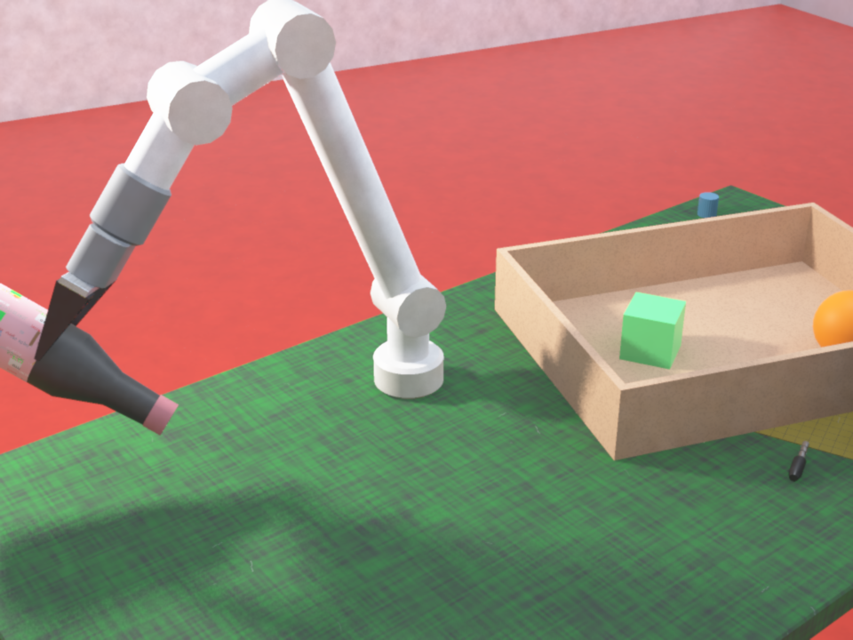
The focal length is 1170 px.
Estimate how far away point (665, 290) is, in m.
1.339
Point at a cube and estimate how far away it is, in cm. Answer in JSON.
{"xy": [652, 330], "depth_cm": 117.4}
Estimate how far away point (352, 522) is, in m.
0.982
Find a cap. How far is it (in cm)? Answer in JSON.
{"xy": [707, 204], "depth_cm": 151.3}
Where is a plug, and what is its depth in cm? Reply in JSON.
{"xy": [799, 463], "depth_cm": 103.4}
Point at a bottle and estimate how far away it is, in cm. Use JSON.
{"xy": [73, 365], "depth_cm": 95.1}
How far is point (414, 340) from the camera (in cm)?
112.8
